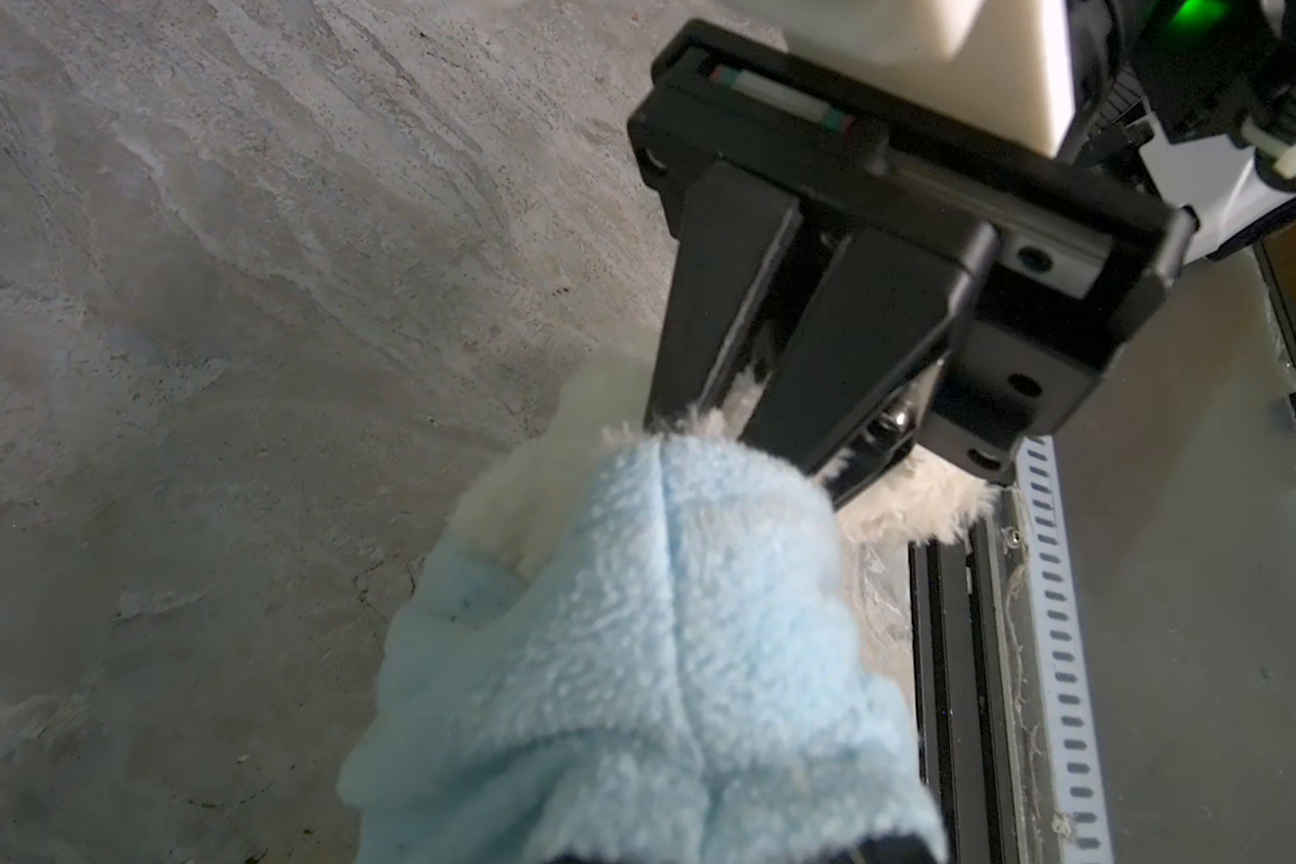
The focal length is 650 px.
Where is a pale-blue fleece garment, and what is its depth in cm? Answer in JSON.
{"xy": [639, 713], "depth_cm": 7.3}
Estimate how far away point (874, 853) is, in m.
0.07
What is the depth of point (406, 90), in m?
0.32
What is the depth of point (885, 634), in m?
0.34
